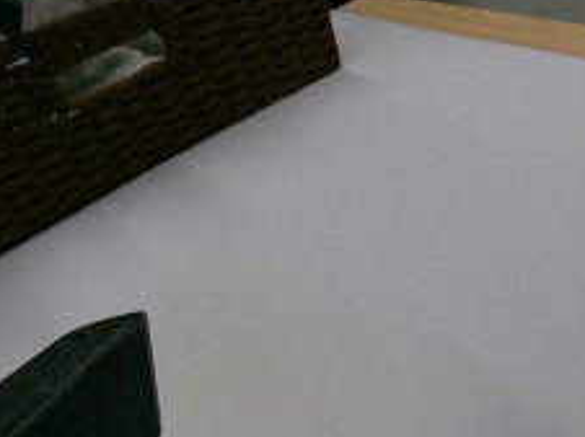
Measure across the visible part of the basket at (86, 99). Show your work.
Real size ≈ 11.7 cm
Edge pixels: (47, 24), (114, 187)
Apparent size = sqrt((114 - 47)^2 + (187 - 24)^2) = 176 px
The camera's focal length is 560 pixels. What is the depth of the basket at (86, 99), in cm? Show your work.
Depth = focal length * real size / apparent size = 560 * 11.7 / 176 = 37.2 cm
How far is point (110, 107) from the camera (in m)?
0.410
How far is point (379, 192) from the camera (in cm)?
36.4
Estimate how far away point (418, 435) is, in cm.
23.3
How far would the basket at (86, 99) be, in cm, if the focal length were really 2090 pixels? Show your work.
Depth = focal length * real size / apparent size = 2090 * 11.7 / 176 = 138.9 cm
